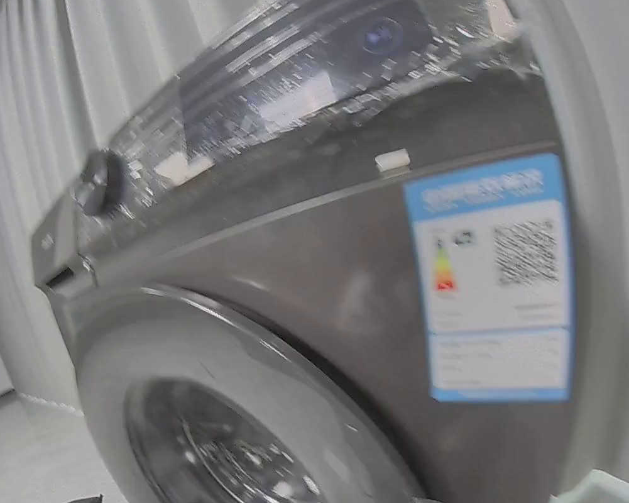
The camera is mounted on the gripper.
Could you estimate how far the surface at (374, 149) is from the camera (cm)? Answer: ~15.6 centimetres
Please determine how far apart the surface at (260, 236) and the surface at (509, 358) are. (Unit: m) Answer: ~0.146 metres
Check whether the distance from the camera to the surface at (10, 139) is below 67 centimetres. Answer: no
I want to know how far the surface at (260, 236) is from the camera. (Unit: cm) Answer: ~19.3 centimetres
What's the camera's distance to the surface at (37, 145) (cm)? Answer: ~123.1 centimetres
